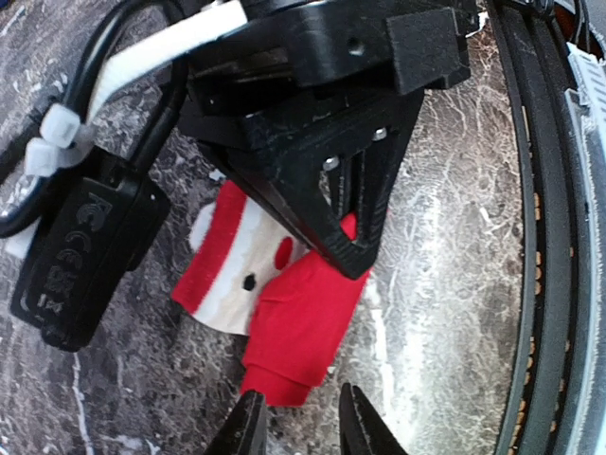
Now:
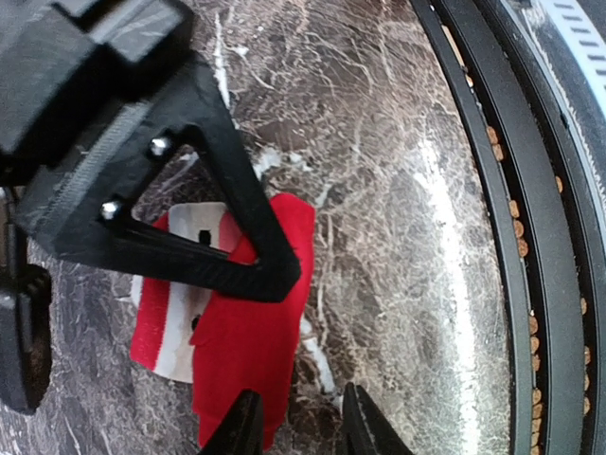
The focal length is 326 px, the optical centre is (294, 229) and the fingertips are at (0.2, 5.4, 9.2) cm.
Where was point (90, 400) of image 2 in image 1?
[116, 322]
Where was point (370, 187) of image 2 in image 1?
[449, 206]
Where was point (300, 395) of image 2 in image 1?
[354, 357]
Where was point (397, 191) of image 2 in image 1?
[466, 216]
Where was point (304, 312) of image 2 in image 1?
[378, 286]
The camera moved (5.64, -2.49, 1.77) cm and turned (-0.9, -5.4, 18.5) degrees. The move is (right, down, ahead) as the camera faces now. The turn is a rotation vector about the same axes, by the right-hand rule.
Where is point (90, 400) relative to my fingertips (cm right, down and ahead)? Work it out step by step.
In image 1: (116, 322)
Lens distortion: too large to triangulate
Depth by eye ≈ 14.3 cm
Right of the camera ≈ -11.7 cm
Down from the camera ≈ 9.8 cm
From the fingertips = (right, down, depth) − fingertips = (-11.7, 9.8, 14.3) − (0.2, 5.4, 9.2) = (-11.9, 4.4, 5.1) cm
Between the fingers? no
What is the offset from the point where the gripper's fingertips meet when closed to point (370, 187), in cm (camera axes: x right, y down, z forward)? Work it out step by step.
In image 1: (449, 206)
Lens distortion: too large to triangulate
Depth by eye ≈ 13.4 cm
Right of the camera = (x − centre x) × depth / focal length = (370 − 294) × 13.4 / 326 = 3.1 cm
Down from the camera = (y − centre y) × depth / focal length = (187 − 229) × 13.4 / 326 = -1.7 cm
From the fingertips = (right, down, depth) − fingertips = (3.1, -1.7, 13.4) − (0.2, 5.4, 9.2) = (2.9, -7.1, 4.2) cm
Between the fingers? no
